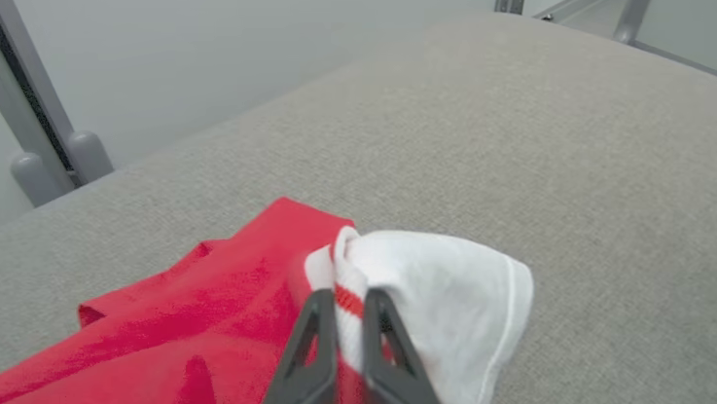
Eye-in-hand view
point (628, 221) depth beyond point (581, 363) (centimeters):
7.2
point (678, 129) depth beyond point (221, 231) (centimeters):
7.9
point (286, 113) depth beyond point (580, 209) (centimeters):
11.3
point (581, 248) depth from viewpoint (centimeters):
26.7
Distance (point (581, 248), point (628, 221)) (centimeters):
4.3
